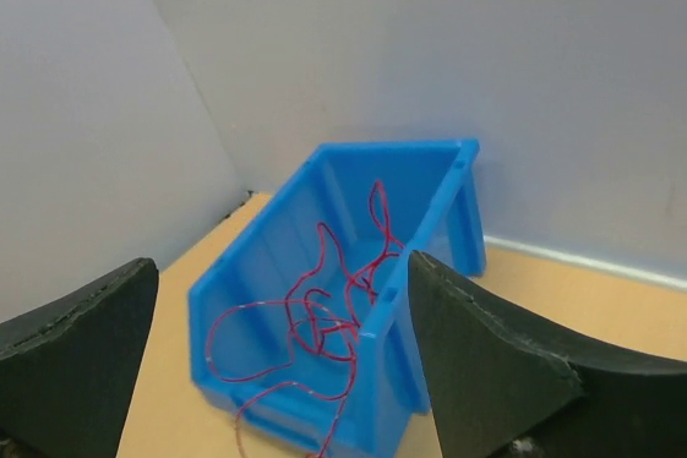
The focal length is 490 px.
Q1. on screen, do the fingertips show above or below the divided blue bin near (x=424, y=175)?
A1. below

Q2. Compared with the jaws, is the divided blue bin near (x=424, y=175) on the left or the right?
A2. right

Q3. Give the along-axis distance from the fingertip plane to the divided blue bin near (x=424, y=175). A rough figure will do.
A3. approx. 20 centimetres

